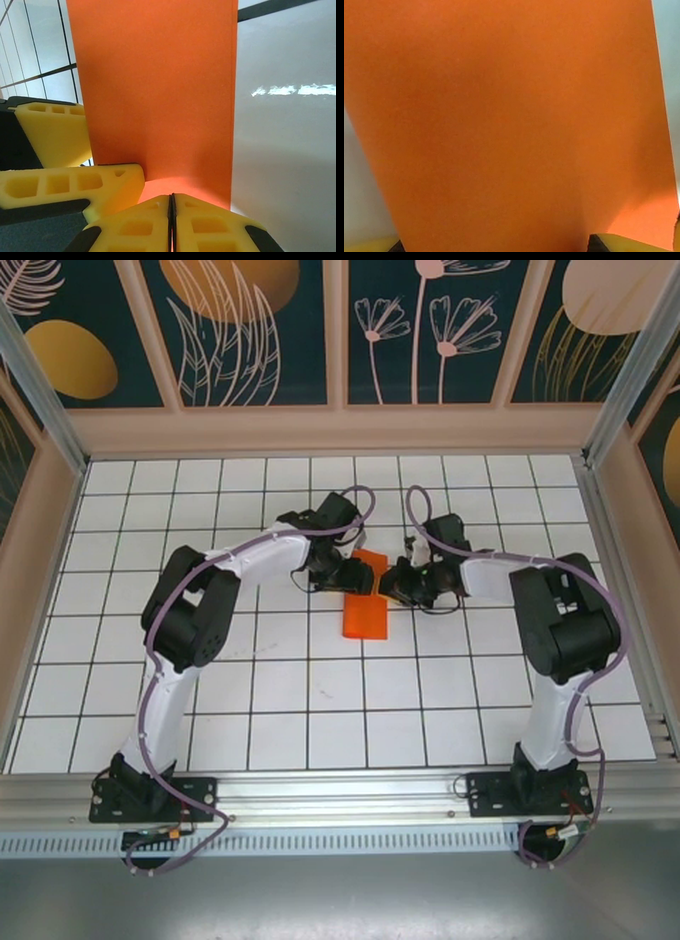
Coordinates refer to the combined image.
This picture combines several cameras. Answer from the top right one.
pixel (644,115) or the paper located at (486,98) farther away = pixel (644,115)
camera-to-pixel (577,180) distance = 0.096 m
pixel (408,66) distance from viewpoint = 0.068 m
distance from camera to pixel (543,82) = 0.085 m
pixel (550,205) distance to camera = 0.092 m
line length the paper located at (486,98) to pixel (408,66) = 0.018 m
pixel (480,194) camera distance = 0.081 m
